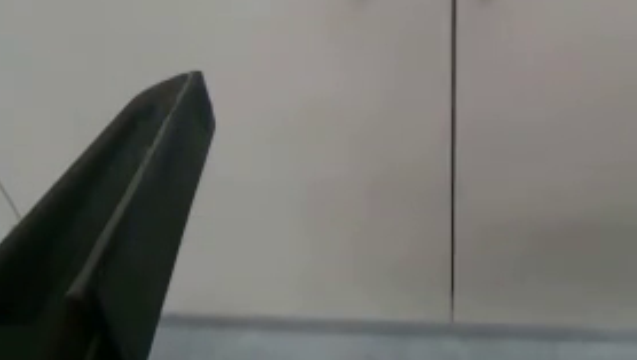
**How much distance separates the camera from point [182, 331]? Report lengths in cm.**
85.0 cm

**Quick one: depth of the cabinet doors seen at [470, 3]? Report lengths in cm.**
42.9 cm

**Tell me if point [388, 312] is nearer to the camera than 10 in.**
no

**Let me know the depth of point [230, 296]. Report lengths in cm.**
74.9 cm

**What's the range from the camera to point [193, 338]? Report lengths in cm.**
84.1 cm

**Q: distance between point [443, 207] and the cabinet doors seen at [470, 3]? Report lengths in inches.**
8.0 in

